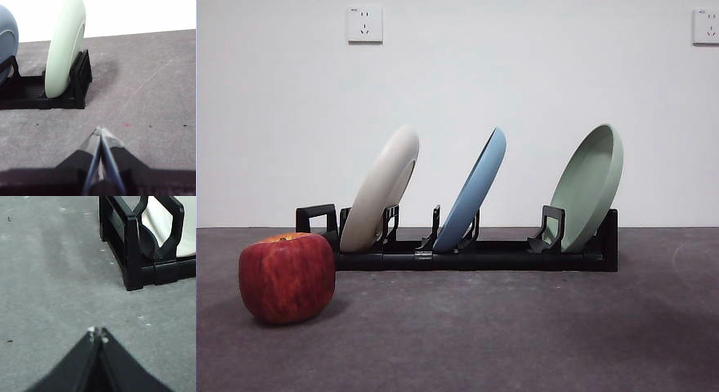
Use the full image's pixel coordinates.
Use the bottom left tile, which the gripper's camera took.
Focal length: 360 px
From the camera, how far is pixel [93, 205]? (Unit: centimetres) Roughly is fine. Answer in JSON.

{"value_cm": 53}

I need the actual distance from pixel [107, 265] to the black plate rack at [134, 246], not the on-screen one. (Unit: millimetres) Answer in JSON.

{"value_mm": 67}

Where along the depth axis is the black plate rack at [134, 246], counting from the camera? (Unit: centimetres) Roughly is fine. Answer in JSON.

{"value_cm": 34}

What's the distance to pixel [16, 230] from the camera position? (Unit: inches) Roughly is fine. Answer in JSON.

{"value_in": 19}

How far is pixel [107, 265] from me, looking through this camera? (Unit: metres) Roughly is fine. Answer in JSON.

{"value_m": 0.40}

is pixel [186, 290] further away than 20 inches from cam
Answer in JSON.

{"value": false}

